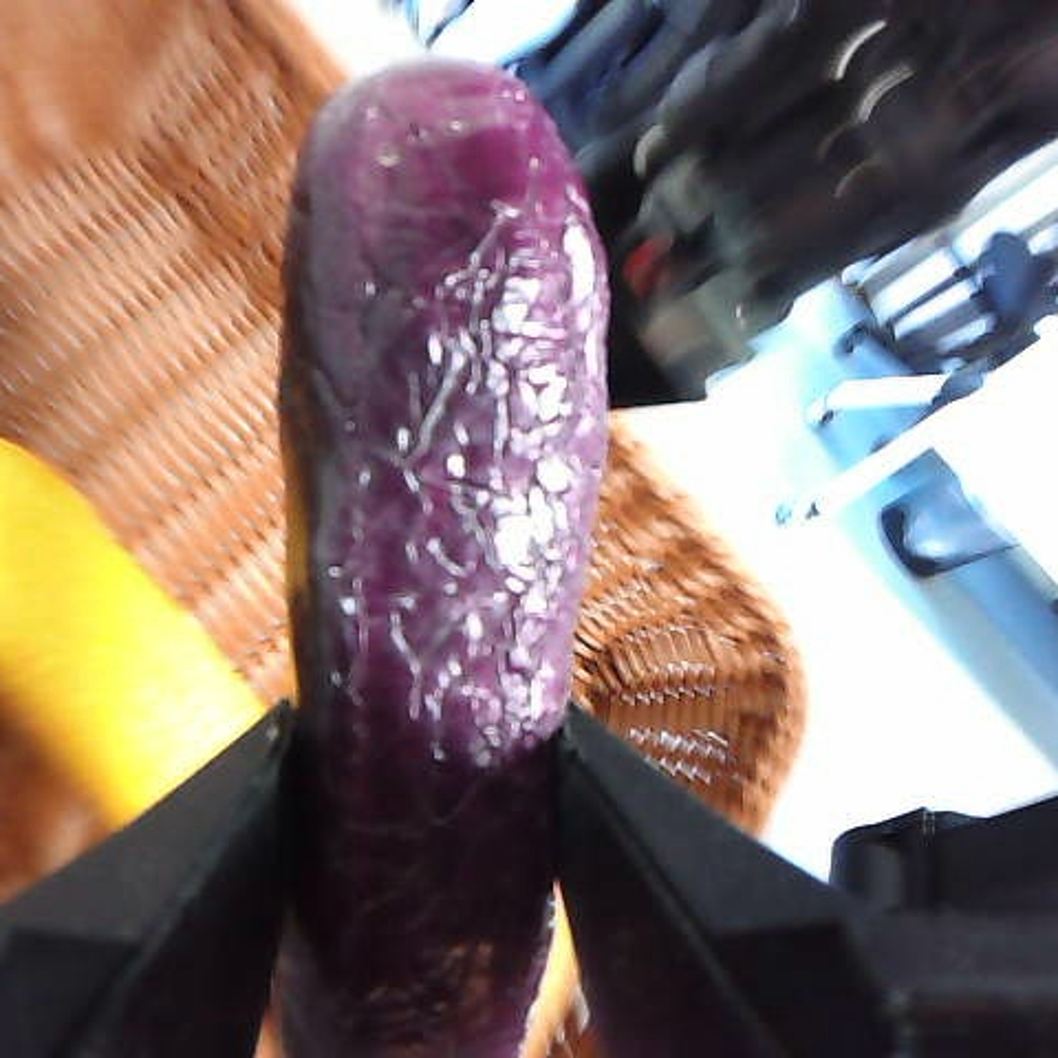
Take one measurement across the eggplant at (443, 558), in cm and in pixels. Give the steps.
True span: about 3.1 cm
Opposite edges: (300, 558), (584, 559)
Span in pixels = sqrt((584 - 300)^2 + (559 - 558)^2) = 284 px
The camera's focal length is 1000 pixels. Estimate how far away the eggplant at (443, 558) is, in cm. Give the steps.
Depth = focal length * true span / span in pixels = 1000 * 3.1 / 284 = 10.9 cm
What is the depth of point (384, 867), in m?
0.110
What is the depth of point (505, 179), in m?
0.095
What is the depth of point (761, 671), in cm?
31.9
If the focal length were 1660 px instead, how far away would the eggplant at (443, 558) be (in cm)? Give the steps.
Depth = focal length * true span / span in pixels = 1660 * 3.1 / 284 = 18.1 cm
